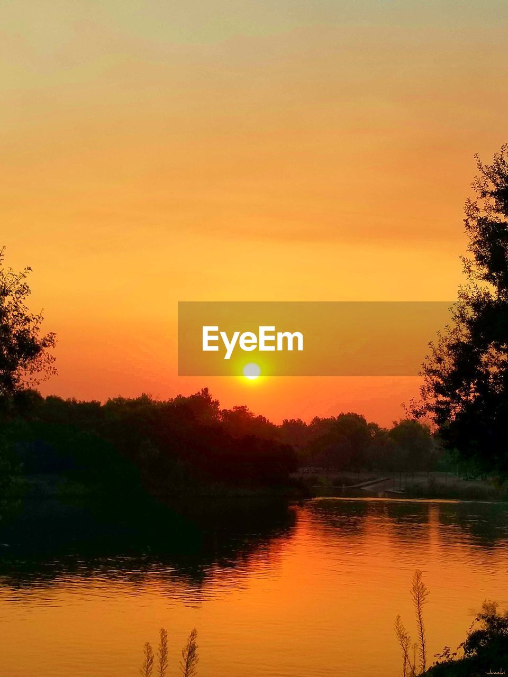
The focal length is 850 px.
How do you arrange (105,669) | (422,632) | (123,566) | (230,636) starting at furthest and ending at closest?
(123,566)
(230,636)
(105,669)
(422,632)

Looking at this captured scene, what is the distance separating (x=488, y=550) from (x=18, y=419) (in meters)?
50.0

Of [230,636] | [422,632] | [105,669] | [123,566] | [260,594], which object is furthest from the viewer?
[123,566]

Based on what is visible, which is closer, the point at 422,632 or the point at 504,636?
the point at 422,632

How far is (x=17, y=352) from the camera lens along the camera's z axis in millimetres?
37594

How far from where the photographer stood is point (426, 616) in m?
45.4

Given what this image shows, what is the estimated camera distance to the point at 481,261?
1505 inches

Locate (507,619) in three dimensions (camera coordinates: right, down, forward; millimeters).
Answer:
(11221, 12464, 37781)

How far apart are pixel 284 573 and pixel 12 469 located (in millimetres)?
29664

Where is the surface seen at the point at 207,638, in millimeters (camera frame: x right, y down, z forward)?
(-2151, 13769, 39156)

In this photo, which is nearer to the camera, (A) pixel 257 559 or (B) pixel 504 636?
(B) pixel 504 636

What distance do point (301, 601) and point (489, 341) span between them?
21.2 m

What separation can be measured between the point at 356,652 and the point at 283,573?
82.0ft

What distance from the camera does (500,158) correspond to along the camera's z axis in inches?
1502

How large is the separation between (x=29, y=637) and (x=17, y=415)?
10.1 m

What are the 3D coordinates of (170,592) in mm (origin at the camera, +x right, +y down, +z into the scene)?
(-5057, 15300, 51406)

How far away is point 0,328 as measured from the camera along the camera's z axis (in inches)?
1463

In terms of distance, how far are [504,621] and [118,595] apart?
2321 cm

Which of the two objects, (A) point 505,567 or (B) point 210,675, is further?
(A) point 505,567

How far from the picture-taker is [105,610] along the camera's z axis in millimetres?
45281

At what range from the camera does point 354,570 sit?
2461 inches

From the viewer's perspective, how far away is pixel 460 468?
4194cm

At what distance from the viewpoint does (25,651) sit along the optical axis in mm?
35906
